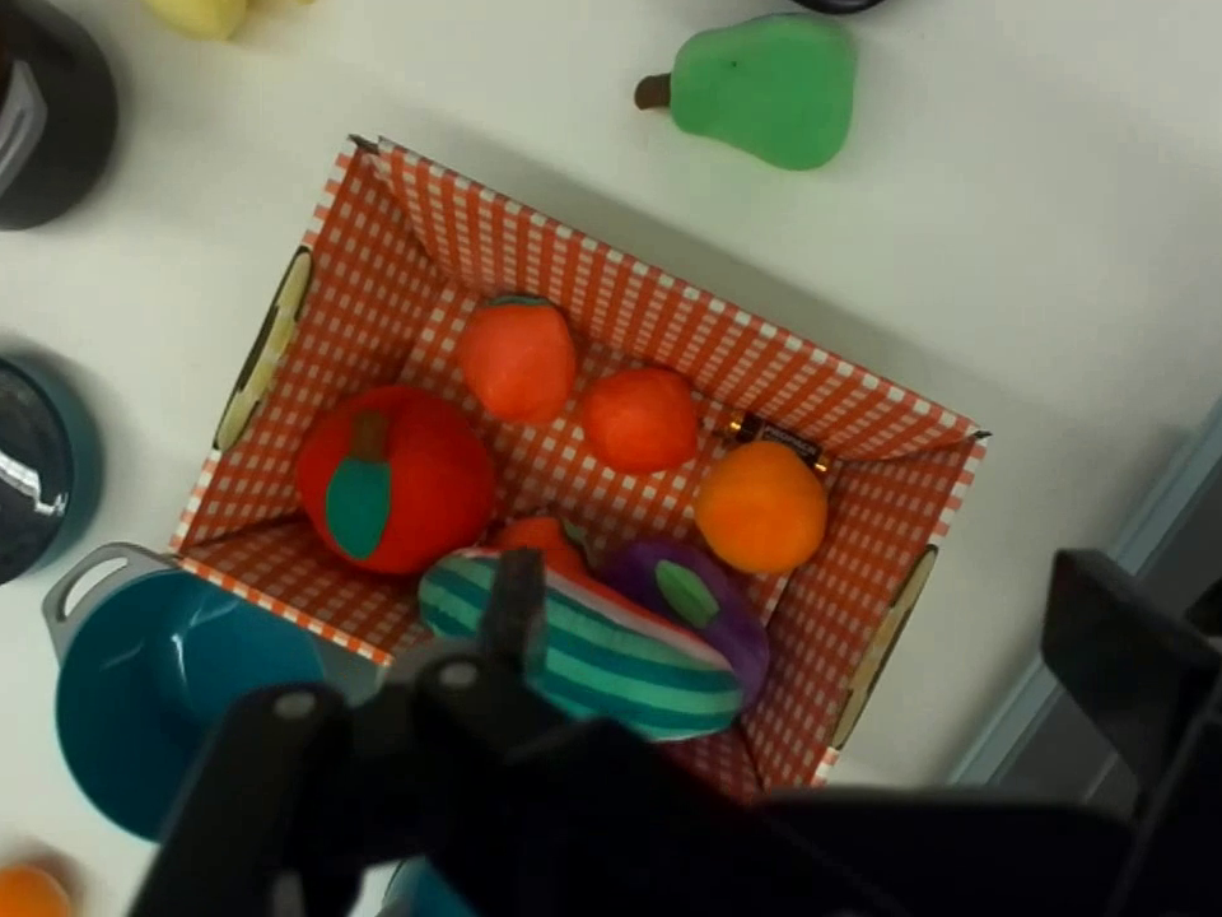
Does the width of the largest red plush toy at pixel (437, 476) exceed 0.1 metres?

no

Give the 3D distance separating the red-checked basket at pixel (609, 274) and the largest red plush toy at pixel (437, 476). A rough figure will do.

Approximately 0.10 metres.

